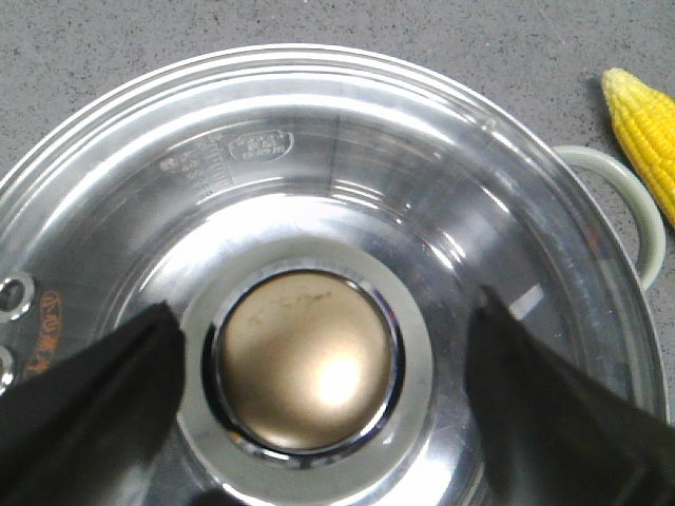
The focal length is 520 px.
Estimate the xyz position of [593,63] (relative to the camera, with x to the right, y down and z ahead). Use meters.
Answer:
(0.184, -0.120, 0.376)

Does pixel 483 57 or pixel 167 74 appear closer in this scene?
pixel 167 74

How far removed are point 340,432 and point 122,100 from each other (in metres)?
0.139

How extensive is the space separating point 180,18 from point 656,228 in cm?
32.3

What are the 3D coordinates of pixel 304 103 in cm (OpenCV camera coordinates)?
(-1.4, -5.0, 20.5)

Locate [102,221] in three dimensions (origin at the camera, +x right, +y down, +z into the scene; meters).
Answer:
(-0.087, -0.003, 0.193)

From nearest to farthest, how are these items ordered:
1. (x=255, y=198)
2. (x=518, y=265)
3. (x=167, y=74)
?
1. (x=167, y=74)
2. (x=518, y=265)
3. (x=255, y=198)

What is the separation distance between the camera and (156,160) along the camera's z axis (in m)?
0.201

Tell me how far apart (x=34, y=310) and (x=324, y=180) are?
0.124 meters

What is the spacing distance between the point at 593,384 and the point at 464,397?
14.5 cm

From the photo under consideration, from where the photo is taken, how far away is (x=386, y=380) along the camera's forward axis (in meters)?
0.123

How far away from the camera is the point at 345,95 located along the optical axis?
20.4cm

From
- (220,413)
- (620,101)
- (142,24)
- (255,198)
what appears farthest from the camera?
(142,24)

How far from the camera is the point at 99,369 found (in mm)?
83

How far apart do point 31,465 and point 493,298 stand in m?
0.088

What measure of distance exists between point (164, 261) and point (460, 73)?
0.826 ft

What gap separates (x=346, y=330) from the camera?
12.0 centimetres

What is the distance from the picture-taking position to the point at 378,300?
0.445 ft

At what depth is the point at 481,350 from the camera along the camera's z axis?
110 millimetres

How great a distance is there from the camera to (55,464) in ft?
0.236

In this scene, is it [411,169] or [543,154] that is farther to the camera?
[411,169]

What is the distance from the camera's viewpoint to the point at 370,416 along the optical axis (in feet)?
0.393

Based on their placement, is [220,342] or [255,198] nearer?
[220,342]
